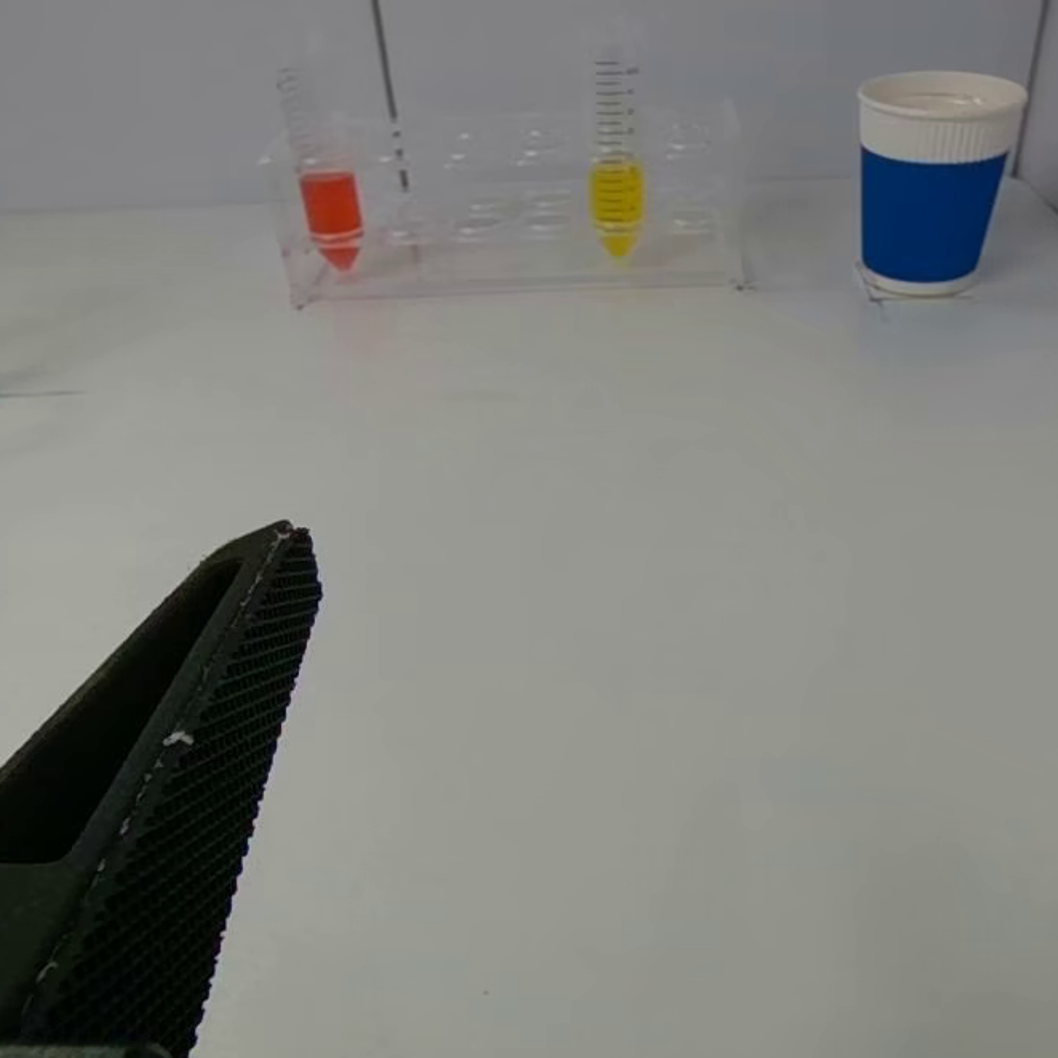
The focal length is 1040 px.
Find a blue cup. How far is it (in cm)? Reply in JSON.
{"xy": [937, 114], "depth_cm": 45.6}
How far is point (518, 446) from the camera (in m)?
0.419
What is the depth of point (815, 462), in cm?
40.2
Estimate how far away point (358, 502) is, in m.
0.391
